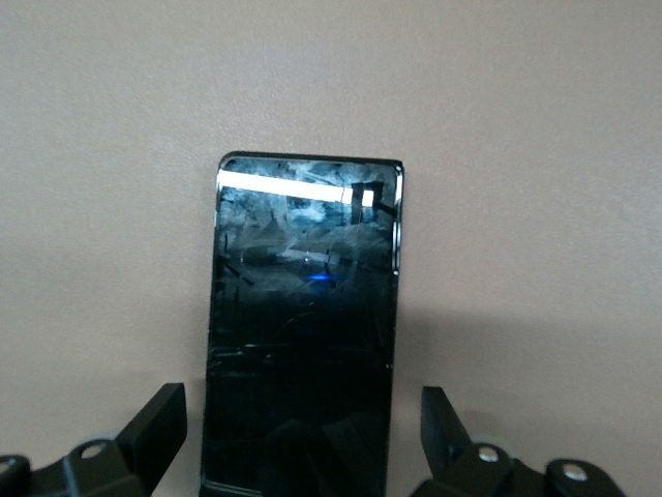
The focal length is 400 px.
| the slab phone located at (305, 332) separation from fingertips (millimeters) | 31 |
